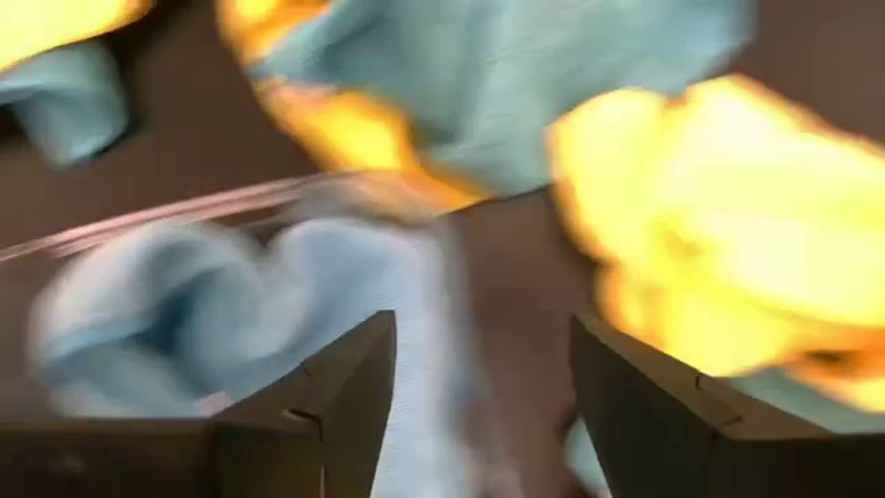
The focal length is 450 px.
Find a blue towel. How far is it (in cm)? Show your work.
Pixel: (60, 89)
Opposite edges: (22, 126), (117, 79)
Span in the image = sqrt((117 - 22)**2 + (126 - 79)**2) = 106 px
Actual span ~ 5.3 cm
Distance = focal length * actual span / span in the image = 450 * 5.3 / 106 = 22.5 cm
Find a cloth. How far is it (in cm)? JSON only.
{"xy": [183, 317], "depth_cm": 18.6}
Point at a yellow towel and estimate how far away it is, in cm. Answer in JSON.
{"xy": [44, 25], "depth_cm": 20.6}
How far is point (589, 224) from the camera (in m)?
0.21
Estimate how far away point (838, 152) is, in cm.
20.9
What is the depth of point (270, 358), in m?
0.19
